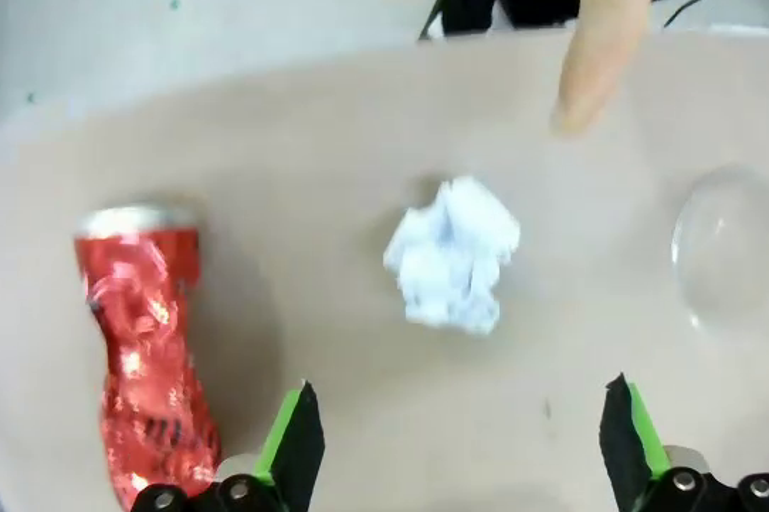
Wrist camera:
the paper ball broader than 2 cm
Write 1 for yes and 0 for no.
1
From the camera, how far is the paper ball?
Close to 18.8 cm.
